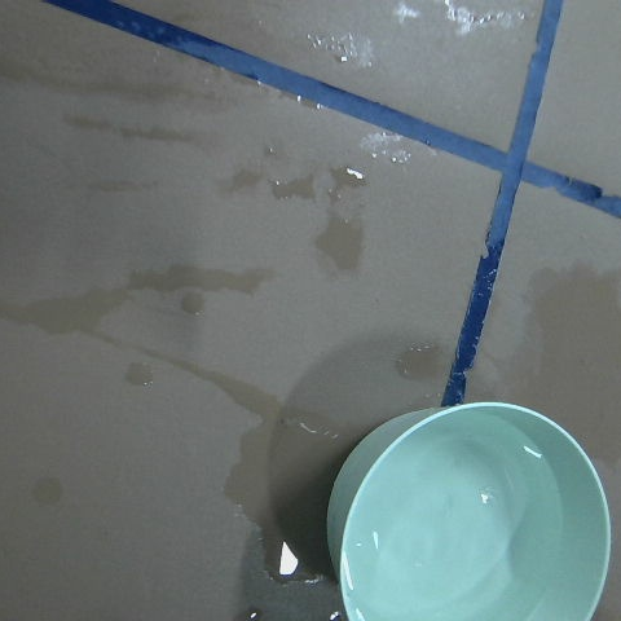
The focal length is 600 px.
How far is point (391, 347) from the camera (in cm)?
27.5
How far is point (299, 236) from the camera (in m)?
0.265
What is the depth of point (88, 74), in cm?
24.6
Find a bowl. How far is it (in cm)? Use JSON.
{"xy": [467, 510], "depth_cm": 27.4}
